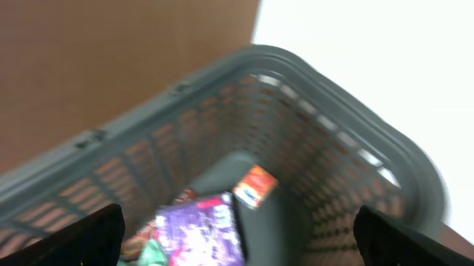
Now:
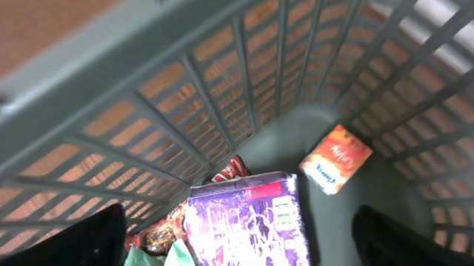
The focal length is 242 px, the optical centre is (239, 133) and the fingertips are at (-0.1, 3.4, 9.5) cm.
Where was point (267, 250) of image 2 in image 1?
[212, 240]
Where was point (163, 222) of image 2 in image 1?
[135, 236]
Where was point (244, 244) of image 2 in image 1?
[197, 236]
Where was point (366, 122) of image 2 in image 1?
[272, 162]
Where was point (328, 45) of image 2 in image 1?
[245, 117]
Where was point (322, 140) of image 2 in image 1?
[246, 174]
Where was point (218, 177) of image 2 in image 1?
[176, 201]
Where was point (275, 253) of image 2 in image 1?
[218, 242]
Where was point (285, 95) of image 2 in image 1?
[222, 146]
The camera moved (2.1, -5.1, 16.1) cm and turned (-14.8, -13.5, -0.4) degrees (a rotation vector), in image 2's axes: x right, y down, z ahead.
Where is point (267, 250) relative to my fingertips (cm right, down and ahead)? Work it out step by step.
Same point in image 1: (212, 240)
Lens distortion: small
Without the rotation = (212, 240) rotated by (14.8, 13.5, 0.4) degrees = (269, 171)
Parallax in y = 171 − 250 = -79 px
Pixels from centre = 171 − 133 = 38 px
Depth = (focal length × move down − pixels from centre × move ahead) ÷ parallax = (242 × (-5.1) − 38 × 16.1) ÷ (-79) = (-1234.2 − 611.8) ÷ (-79) = -1846 ÷ (-79) = 23.4 cm
Right of the camera ≈ 2.8 cm
Down from the camera ≈ 11.4 cm
Offset = (right, down, depth) − fingertips = (2.8, 11.4, 23.4) − (-0.1, 3.4, 9.5) = (2.9, 8.0, 13.9) cm
Would the fingertips close on that exact spot? no
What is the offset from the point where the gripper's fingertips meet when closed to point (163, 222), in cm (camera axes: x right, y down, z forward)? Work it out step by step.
Same point in image 1: (135, 236)
Lens distortion: small
Without the rotation = (135, 236) rotated by (14.8, 13.5, 0.4) degrees = (202, 163)
Parallax in y = 163 − 222 = -59 px
Pixels from centre = 163 − 133 = 30 px
Depth = (focal length × move down − pixels from centre × move ahead) ÷ parallax = (242 × (-5.1) − 30 × 16.1) ÷ (-59) = (-1234.2 − 483) ÷ (-59) = -1717.2 ÷ (-59) = 29.1 cm
Right of the camera ≈ -9.2 cm
Down from the camera ≈ 10.8 cm
Offset = (right, down, depth) − fingertips = (-9.2, 10.8, 29.1) − (-0.1, 3.4, 9.5) = (-9.1, 7.4, 19.6) cm
Would the fingertips close on that exact spot? no
